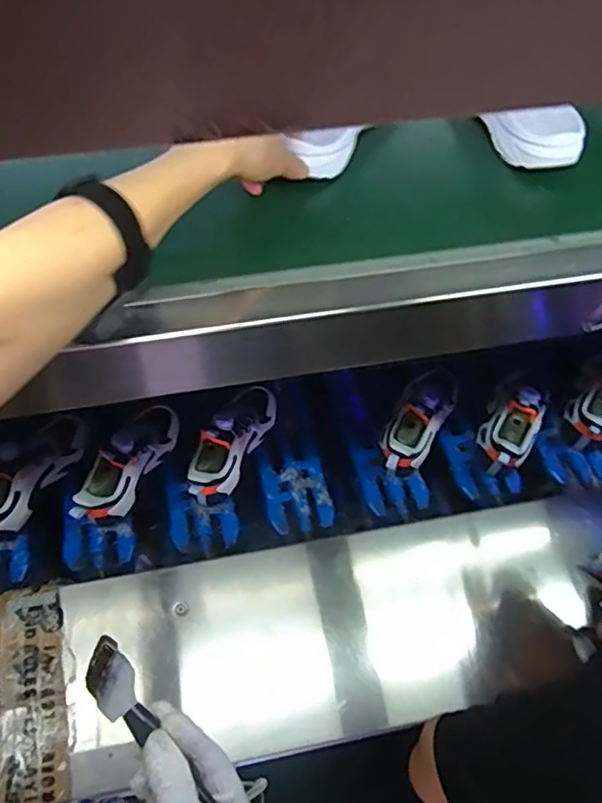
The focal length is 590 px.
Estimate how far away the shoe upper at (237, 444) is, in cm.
82.6
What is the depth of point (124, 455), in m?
0.763
